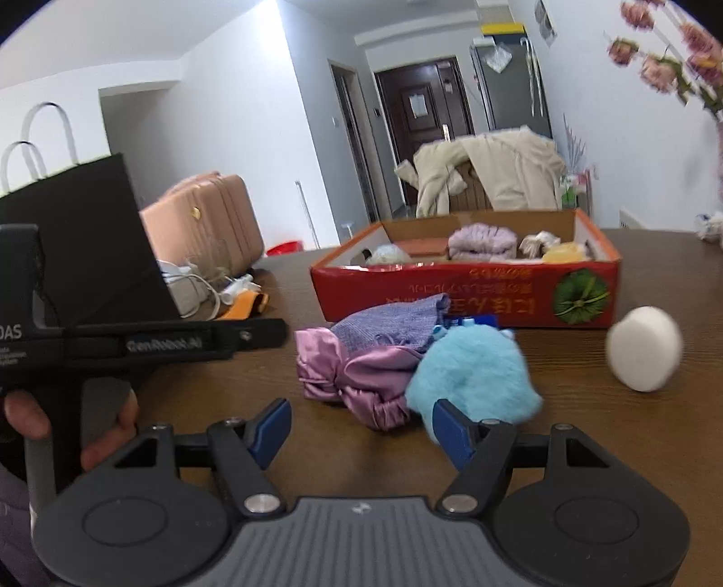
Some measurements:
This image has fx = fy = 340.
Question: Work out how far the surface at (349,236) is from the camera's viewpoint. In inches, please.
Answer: It's roughly 121.2 inches from the lens.

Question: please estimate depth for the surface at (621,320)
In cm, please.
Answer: It's 27.5 centimeters away.

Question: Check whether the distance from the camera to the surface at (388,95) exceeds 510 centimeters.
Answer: No

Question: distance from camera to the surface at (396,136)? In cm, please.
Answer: Estimated at 419.7 centimeters.

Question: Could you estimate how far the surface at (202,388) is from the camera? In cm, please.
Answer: Around 35.6 centimeters.

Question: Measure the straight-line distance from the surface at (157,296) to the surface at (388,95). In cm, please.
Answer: That's roughly 472.9 centimeters.

